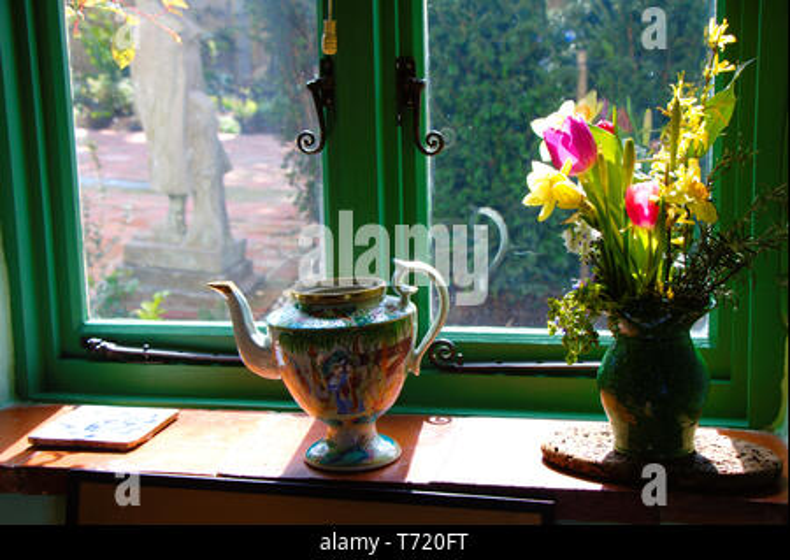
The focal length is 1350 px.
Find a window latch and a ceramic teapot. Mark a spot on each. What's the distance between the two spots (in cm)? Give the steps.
Window latch: pixel (460, 366), depth: about 157.5 cm
Ceramic teapot: pixel (341, 357), depth: about 138.4 cm
Difference across the image: about 13.3 cm
Depth difference = 157.5 - 138.4 = 19.1 cm
Straight-line distance = sqrt(difference across the image^2 + depth difference^2) = sqrt(13.3^2 + 19.1^2) = 23.3 cm
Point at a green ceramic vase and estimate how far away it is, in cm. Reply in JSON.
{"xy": [653, 392], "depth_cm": 134.4}
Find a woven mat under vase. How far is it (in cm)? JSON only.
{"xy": [683, 473], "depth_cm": 134.4}
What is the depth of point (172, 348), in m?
1.676
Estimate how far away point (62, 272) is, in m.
1.691
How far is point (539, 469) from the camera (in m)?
1.415
